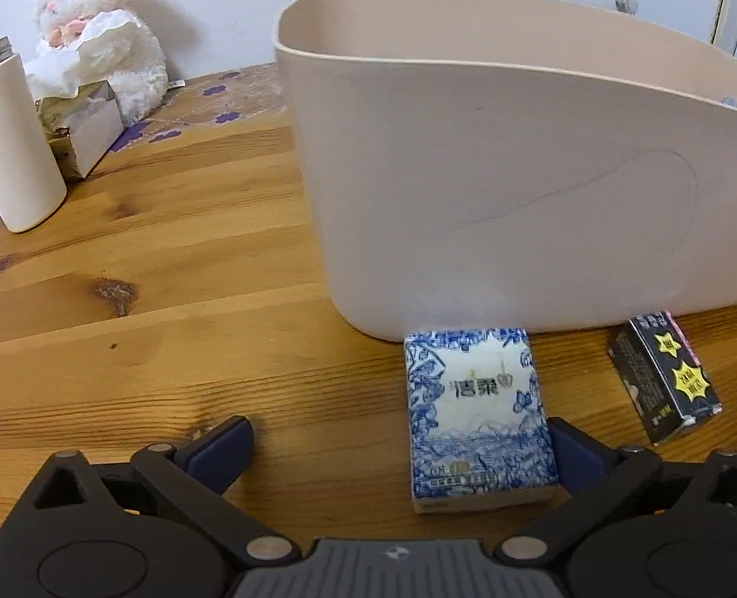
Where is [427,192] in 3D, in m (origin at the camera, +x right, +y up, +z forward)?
(0.016, 0.029, 0.115)

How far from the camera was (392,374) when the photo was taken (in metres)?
0.171

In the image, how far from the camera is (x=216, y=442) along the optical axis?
11.7 centimetres

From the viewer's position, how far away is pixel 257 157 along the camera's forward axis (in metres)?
0.303

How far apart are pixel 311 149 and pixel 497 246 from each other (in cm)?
6.3

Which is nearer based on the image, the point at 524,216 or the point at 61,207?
the point at 524,216

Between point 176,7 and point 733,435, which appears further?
point 176,7

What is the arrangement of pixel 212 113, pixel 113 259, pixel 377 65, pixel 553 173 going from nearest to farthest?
pixel 377 65 < pixel 553 173 < pixel 113 259 < pixel 212 113

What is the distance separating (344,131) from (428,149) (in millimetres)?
22

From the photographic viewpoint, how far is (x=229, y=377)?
0.567 feet

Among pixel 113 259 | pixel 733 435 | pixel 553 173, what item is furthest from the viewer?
pixel 113 259

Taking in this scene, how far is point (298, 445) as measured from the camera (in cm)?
15.1

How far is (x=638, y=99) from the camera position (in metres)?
0.087

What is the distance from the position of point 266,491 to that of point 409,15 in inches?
10.60

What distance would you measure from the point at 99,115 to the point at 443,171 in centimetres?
38.1

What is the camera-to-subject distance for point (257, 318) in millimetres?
195

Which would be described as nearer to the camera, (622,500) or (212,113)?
(622,500)

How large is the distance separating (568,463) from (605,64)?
29.0cm

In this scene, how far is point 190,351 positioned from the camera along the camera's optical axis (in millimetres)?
183

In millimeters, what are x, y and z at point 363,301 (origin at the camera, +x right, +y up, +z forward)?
(-2, -1, 158)

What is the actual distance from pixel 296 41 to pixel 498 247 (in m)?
0.142

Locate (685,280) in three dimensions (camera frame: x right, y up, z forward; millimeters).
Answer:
(132, 9, 146)

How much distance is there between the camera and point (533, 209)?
11.8 centimetres
